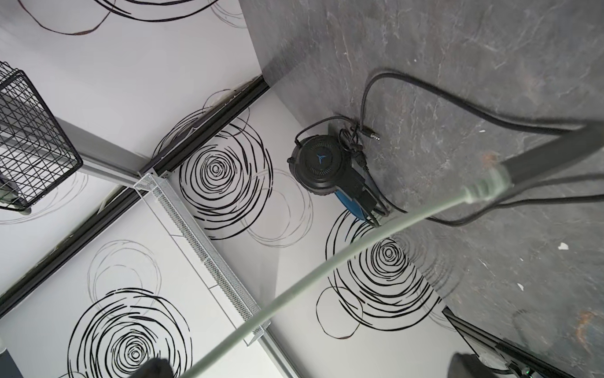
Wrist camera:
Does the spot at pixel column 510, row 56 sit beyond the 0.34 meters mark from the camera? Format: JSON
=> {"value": false}
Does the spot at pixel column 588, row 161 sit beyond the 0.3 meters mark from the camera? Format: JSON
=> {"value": false}
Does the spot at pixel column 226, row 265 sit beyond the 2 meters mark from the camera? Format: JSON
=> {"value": false}
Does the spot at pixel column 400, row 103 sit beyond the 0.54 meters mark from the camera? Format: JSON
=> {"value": false}
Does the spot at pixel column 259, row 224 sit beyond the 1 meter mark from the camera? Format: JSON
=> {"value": false}
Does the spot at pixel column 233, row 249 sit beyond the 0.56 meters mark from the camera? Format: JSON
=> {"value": true}
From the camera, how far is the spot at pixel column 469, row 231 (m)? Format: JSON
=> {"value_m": 0.333}
